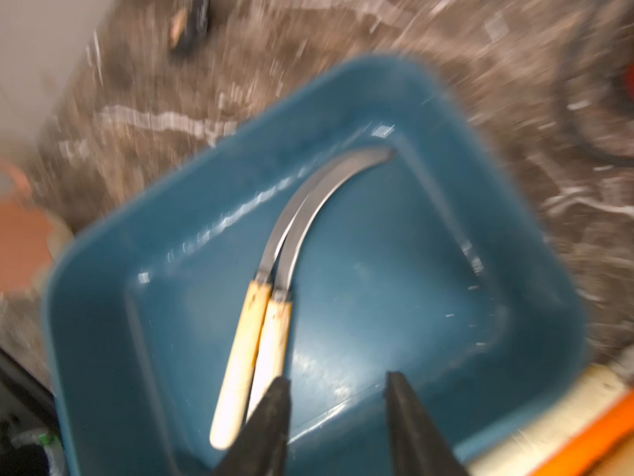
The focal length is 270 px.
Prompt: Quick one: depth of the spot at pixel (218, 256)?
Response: 278 millimetres, roughly.

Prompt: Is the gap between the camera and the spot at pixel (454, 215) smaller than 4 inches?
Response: no

